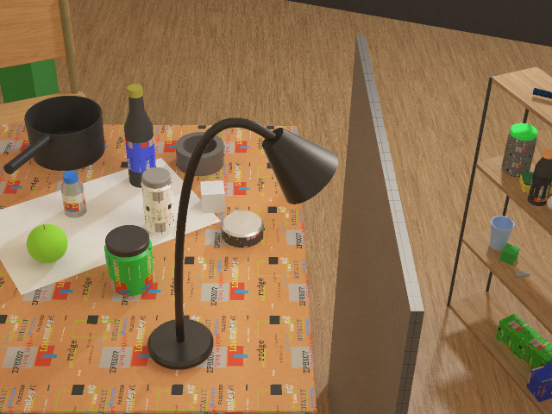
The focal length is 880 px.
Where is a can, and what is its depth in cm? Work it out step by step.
Position in the image: (242, 229)
Endpoints: (222, 229), (263, 229)
Size in the image = 263 - 222 = 41 px
Physical size ~ 8.2 cm
Distance from the camera = focal length * physical size / size in the image = 880 * 8.2 / 41 = 176.0 cm
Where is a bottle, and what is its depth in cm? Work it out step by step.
Position in the image: (138, 137)
Endpoints: (125, 136), (153, 134)
Size in the image = sqrt((153 - 125)**2 + (136 - 134)**2) = 28 px
Physical size ~ 5.7 cm
Distance from the camera = focal length * physical size / size in the image = 880 * 5.7 / 28 = 179.1 cm
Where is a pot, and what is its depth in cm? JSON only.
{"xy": [66, 146], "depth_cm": 191.6}
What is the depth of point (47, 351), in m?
1.523
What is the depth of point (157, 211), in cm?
174.1
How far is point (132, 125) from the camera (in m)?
1.821
